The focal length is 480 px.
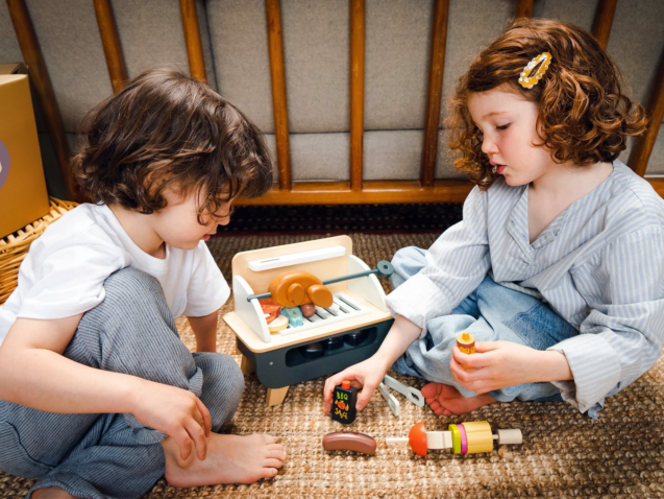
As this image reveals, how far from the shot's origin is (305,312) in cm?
86

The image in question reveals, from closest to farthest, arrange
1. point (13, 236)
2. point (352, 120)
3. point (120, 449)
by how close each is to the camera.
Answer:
point (120, 449), point (13, 236), point (352, 120)

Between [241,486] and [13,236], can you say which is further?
[13,236]

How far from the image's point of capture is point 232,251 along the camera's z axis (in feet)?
4.32

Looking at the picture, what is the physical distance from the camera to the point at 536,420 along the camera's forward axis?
768mm

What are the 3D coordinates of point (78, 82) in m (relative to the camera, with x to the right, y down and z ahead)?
(-0.60, -0.39, 1.15)

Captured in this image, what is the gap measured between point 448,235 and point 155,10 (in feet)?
2.63

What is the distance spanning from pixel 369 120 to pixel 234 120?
1.99 ft

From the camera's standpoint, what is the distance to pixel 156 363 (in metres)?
0.58

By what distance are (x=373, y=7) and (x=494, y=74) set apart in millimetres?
491

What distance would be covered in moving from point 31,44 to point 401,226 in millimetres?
1048

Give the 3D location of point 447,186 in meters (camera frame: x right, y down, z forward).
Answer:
(0.29, -0.16, 1.21)

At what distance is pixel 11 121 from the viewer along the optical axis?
0.93m

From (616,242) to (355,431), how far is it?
1.54ft

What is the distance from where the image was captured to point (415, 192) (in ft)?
3.91

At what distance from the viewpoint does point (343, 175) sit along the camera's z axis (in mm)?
1231

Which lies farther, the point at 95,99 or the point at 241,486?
the point at 95,99

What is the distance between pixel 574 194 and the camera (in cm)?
74

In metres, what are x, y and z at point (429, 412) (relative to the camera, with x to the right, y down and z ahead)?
(0.16, 0.27, 0.79)

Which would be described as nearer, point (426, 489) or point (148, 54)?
point (426, 489)

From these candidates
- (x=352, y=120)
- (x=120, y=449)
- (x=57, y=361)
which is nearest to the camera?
(x=57, y=361)

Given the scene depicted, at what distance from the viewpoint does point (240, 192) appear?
0.66 metres

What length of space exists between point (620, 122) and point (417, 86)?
54 centimetres
